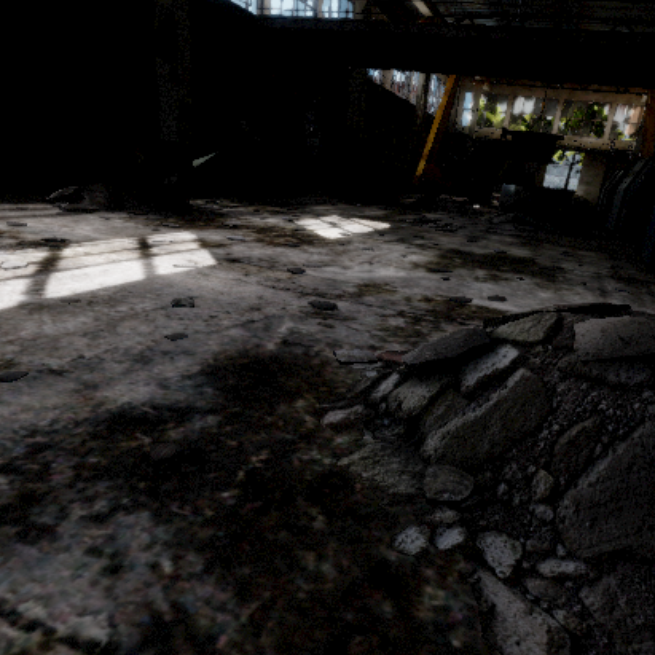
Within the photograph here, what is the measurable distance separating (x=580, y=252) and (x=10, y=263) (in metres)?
7.28

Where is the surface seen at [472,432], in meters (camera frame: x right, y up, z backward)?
(0.48, -0.35, -1.60)

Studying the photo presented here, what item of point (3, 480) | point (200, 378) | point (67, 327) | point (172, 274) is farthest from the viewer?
point (172, 274)

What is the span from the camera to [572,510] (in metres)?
1.28

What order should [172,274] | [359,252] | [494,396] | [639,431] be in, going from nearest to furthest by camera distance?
1. [639,431]
2. [494,396]
3. [172,274]
4. [359,252]

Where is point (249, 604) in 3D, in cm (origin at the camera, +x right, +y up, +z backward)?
(-16, -58, -104)

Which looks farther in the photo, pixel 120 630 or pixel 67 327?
pixel 67 327

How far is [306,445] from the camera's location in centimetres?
168

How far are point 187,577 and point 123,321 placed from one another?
194cm

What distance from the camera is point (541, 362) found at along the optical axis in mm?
1680

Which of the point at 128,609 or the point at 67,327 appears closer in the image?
the point at 128,609

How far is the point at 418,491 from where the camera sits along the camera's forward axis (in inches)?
56.8

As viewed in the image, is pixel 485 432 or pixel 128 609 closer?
pixel 128 609

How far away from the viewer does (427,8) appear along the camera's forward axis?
82.6 ft

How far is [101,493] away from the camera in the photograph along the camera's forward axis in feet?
4.59

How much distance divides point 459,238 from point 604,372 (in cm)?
671

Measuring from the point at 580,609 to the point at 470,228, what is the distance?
30.5ft

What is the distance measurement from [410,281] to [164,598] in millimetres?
3681

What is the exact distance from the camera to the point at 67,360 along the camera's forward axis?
2.26 m

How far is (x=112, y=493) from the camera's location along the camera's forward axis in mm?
1400

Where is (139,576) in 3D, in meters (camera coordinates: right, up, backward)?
(-0.40, -0.55, -1.11)

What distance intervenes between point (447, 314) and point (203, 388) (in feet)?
6.33

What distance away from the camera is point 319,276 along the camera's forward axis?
170 inches
